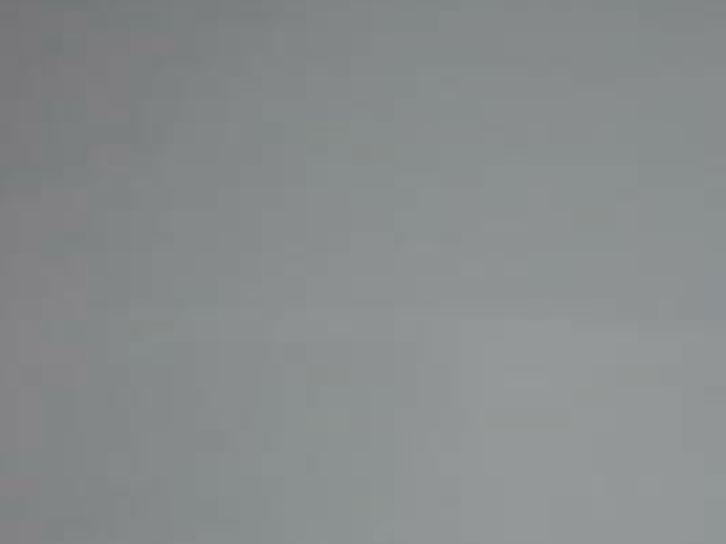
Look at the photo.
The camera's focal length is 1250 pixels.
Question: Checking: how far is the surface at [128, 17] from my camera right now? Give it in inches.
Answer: 21.2 in.

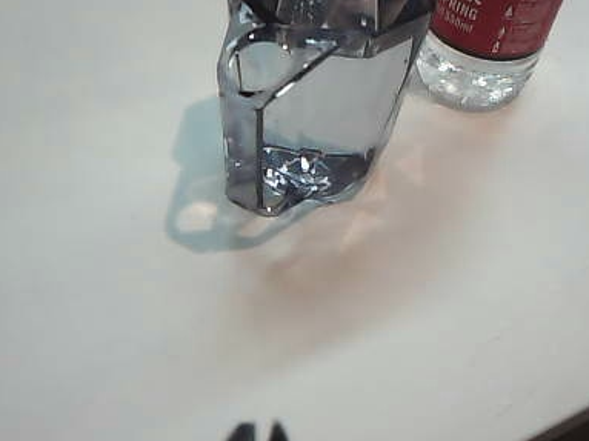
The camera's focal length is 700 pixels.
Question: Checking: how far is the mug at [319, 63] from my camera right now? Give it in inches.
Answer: 9.6 in.

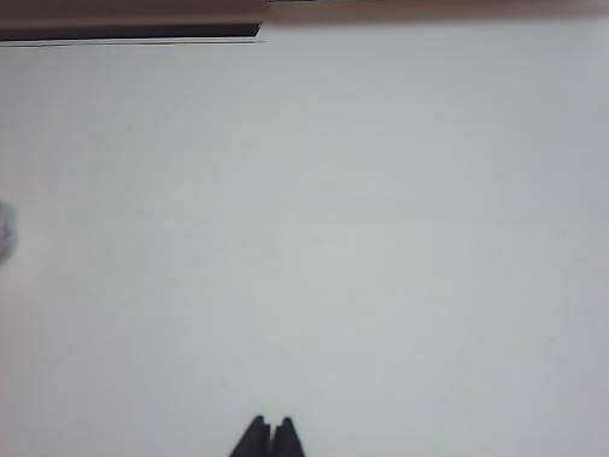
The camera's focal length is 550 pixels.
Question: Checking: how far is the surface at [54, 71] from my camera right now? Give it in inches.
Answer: 22.6 in.

